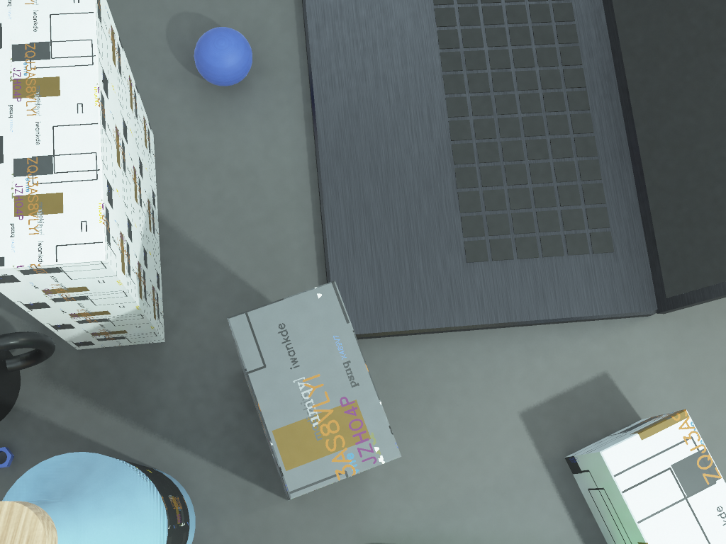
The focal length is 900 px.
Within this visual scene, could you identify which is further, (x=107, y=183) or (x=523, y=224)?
(x=523, y=224)

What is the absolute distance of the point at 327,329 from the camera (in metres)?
0.46

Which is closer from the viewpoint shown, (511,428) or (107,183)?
(107,183)

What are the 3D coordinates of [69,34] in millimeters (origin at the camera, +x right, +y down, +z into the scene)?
(-145, -118, 443)

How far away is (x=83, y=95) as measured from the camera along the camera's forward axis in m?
0.44

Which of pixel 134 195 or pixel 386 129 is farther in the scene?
pixel 386 129

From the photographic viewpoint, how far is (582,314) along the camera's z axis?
25.48 inches

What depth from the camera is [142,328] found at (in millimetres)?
574

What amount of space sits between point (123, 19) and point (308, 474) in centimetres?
41.4

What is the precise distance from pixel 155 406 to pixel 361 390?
21.8 centimetres

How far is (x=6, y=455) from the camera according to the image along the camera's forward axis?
59.4cm

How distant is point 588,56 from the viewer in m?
0.70

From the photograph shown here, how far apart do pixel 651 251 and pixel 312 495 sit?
0.993ft

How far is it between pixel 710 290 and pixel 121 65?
0.41m

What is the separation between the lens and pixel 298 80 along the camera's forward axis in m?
0.69

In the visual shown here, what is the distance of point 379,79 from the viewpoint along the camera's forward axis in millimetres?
680

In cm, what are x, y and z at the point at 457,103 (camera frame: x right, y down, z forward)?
(7.2, -12.8, 68.0)
